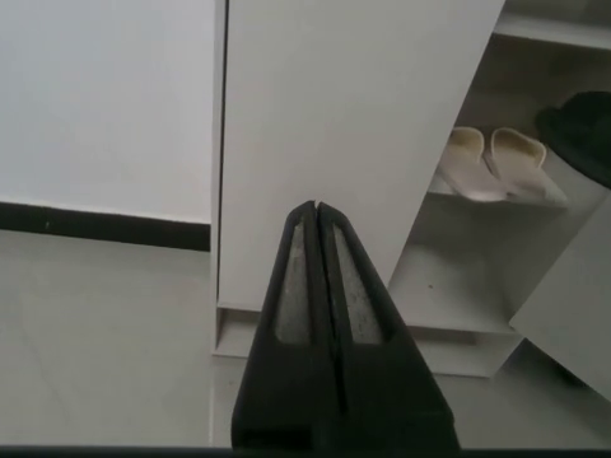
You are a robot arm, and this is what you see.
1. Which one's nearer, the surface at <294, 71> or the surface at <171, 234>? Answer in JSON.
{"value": "surface at <294, 71>"}
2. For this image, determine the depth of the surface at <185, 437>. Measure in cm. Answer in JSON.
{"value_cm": 55.8}
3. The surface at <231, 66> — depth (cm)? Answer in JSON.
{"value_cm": 35.6}
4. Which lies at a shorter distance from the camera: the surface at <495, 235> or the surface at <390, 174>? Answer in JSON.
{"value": "surface at <390, 174>"}
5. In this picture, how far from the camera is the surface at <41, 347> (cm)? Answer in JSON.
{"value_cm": 61.8}
